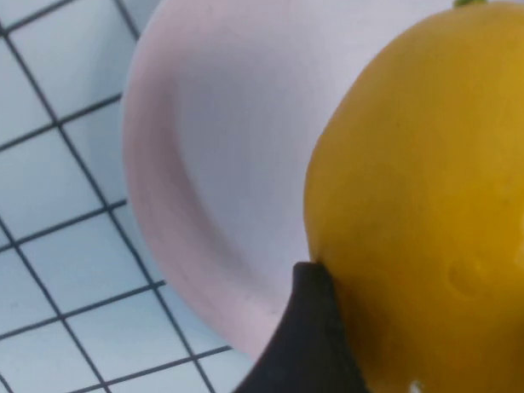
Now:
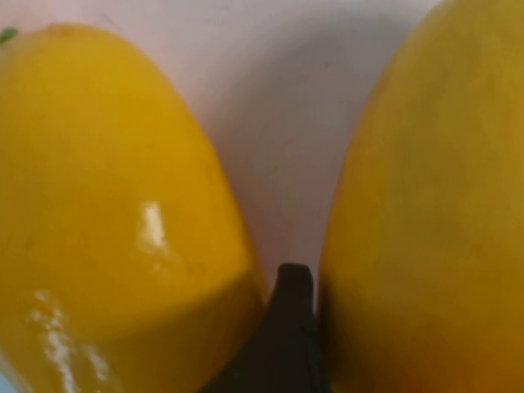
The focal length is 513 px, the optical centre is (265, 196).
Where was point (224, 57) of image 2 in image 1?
[307, 64]
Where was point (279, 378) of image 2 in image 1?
on the gripper
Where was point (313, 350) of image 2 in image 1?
on the gripper
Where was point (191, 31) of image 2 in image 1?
[285, 43]
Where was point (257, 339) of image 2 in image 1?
on the gripper
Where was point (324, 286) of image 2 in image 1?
on the gripper
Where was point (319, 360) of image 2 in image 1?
on the gripper
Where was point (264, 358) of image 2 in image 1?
on the gripper
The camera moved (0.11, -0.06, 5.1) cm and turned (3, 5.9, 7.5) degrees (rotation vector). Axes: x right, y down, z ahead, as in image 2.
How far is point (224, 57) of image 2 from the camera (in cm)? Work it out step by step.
Match in image 1: (307, 64)
Lens distortion: small
Corrected for the turn = (307, 64) rotated by (-3, -5.9, -7.5) degrees = (238, 92)
Shift in y = 92 − 57 = 35 px
Pixels from centre = 92 − 196 = -104 px
Depth = (focal length × move down − pixels from centre × move ahead) / shift = (513 × (-0.06) − (-104) × 5.1) / 35 = (-30.78 − (-530.4)) / 35 = 499.62 / 35 = 14.3 cm
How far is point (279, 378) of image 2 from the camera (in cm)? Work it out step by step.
Match in image 1: it moves with the camera, so can't triangulate
Depth ≈ 6.7 cm
